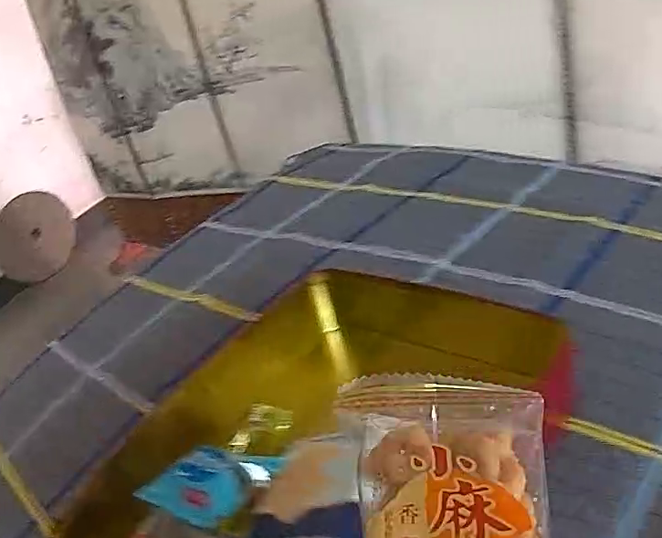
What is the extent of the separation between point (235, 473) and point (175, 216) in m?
1.893

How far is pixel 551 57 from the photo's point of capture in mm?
942

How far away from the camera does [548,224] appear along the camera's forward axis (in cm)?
44.3

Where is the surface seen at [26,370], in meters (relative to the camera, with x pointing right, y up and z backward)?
(-0.306, -0.077, -0.494)

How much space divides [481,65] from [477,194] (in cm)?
62.8

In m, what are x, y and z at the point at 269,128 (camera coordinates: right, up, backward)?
(-0.172, 0.378, -1.469)

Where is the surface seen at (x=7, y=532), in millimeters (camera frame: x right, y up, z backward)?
(-235, -157, -312)

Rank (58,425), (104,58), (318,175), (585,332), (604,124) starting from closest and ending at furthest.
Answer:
(585,332) < (58,425) < (318,175) < (604,124) < (104,58)

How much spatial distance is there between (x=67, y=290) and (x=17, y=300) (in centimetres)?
43.4

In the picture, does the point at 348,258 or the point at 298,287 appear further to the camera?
the point at 348,258

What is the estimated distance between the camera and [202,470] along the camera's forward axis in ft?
0.716

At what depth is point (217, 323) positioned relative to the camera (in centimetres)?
44.4

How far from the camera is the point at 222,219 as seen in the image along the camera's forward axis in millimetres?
638

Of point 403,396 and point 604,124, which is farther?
point 604,124

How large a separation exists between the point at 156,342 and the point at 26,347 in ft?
6.698

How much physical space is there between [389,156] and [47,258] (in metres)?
2.519

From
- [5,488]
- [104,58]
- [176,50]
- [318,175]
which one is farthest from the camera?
[104,58]

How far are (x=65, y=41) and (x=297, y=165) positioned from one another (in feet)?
5.309

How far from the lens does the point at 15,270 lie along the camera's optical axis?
2621 mm

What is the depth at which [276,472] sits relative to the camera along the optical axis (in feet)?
0.762

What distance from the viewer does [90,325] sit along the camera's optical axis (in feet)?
1.703

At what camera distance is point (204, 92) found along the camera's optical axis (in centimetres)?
155.0

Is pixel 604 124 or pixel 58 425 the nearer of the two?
pixel 58 425
